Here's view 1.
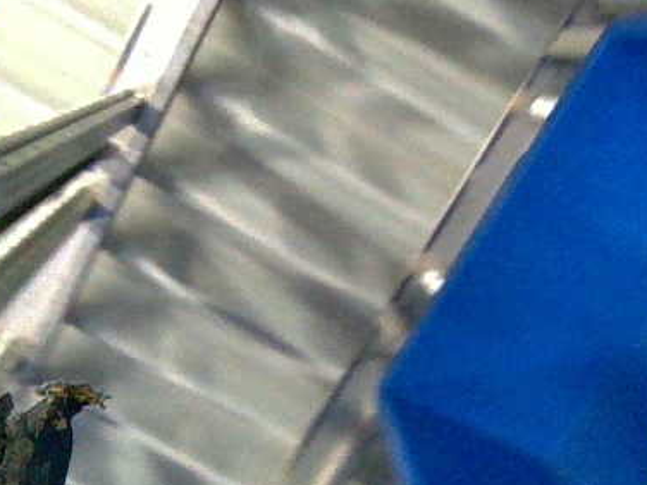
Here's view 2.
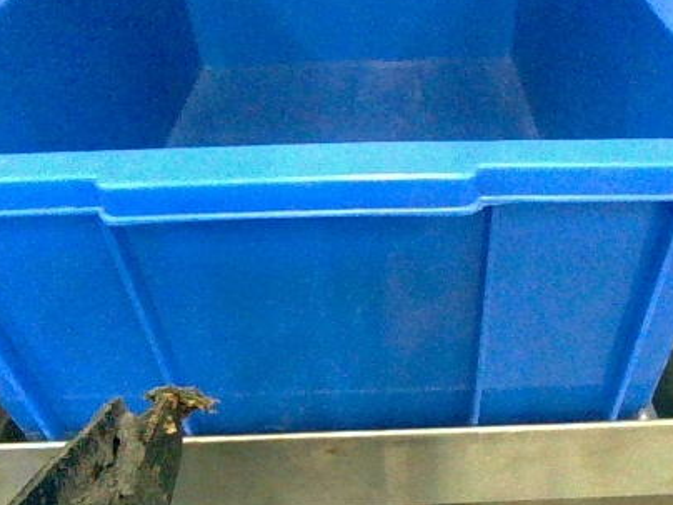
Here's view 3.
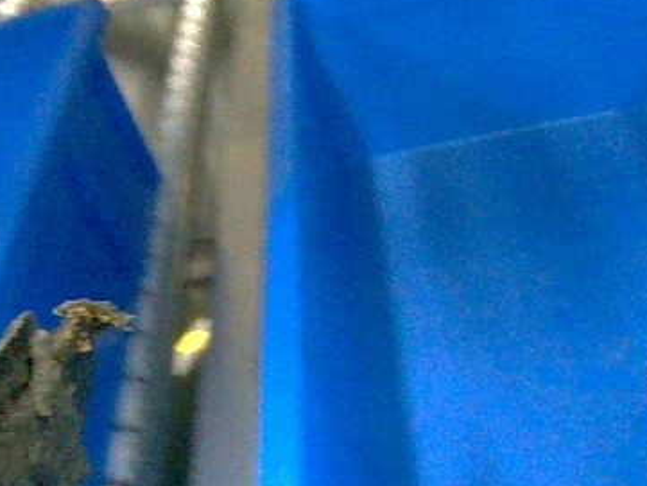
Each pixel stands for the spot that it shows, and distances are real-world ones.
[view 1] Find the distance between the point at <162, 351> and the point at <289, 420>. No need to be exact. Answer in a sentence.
A string stretched from the point at <162, 351> to the point at <289, 420> would measure 218 millimetres.
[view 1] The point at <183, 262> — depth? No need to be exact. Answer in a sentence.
The depth at the point at <183, 262> is 980 millimetres.
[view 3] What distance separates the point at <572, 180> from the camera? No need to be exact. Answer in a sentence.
The depth of the point at <572, 180> is 538 millimetres.
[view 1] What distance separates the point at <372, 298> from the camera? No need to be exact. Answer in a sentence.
The distance between the lens and the point at <372, 298> is 981 millimetres.
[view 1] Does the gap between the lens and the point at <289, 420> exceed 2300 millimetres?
No.
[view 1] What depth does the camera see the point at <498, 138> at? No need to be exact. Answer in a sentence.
The point at <498, 138> appears at a camera distance of 913 millimetres.
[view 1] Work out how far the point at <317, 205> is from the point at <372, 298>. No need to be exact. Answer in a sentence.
A straight line from the point at <317, 205> to the point at <372, 298> would be 155 millimetres long.
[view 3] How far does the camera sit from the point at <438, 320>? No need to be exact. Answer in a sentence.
The point at <438, 320> lies at roughly 484 millimetres from the camera.
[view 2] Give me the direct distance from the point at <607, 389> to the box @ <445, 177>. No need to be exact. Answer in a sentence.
Measured point to point, the point at <607, 389> and the box @ <445, 177> are 153 millimetres apart.
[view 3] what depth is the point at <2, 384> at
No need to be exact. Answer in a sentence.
In camera coordinates, the point at <2, 384> has a depth of 82 millimetres.
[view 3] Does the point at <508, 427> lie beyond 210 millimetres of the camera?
Yes.
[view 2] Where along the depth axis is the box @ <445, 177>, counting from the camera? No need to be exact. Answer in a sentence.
The box @ <445, 177> has a depth from the camera of 202 millimetres.
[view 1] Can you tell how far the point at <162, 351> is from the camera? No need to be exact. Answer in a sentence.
From the lens, the point at <162, 351> is about 1015 millimetres away.
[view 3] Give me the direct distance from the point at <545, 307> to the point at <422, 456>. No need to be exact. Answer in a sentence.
The point at <545, 307> and the point at <422, 456> sit about 131 millimetres from each other.
